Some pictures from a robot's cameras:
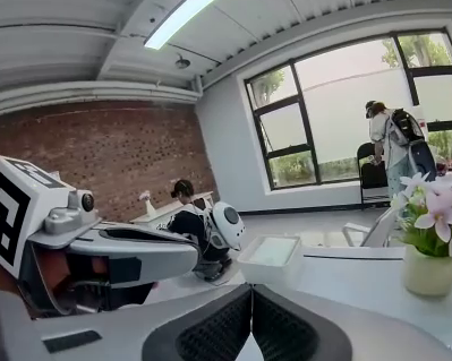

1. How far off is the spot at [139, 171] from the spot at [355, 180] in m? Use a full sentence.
The real-world distance between the spot at [355, 180] and the spot at [139, 171] is approximately 3.35 meters.
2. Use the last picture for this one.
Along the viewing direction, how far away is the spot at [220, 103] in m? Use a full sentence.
The distance from the camera to the spot at [220, 103] is 3.26 meters.
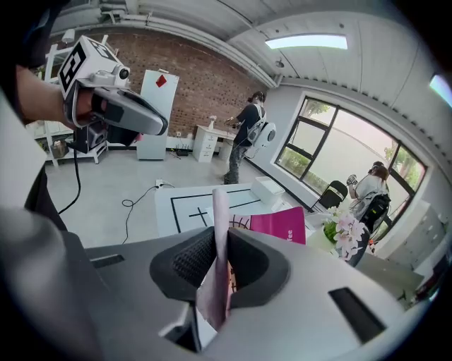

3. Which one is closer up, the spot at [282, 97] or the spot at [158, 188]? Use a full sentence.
Of the spot at [282, 97] and the spot at [158, 188], the shallower in depth is the spot at [158, 188].
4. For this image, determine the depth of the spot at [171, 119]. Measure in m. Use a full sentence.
The range from the camera to the spot at [171, 119] is 2.05 meters.
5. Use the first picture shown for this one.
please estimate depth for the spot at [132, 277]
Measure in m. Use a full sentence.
Relative to the camera, the spot at [132, 277] sits at a depth of 0.12 meters.
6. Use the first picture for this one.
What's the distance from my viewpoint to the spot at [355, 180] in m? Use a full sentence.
The distance from the camera to the spot at [355, 180] is 2.25 meters.
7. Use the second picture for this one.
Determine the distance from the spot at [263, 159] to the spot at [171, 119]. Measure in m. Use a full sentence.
Taking depth into account, the spot at [263, 159] and the spot at [171, 119] are 2.71 meters apart.
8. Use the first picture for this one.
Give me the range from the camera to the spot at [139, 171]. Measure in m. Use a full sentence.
Relative to the camera, the spot at [139, 171] sits at a depth of 2.57 meters.
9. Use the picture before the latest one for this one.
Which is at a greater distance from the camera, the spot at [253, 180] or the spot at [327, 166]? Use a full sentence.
As for the spot at [253, 180] and the spot at [327, 166], the farther away is the spot at [253, 180].
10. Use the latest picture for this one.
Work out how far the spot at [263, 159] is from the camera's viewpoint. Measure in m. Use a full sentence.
The camera sees the spot at [263, 159] at a depth of 3.18 meters.
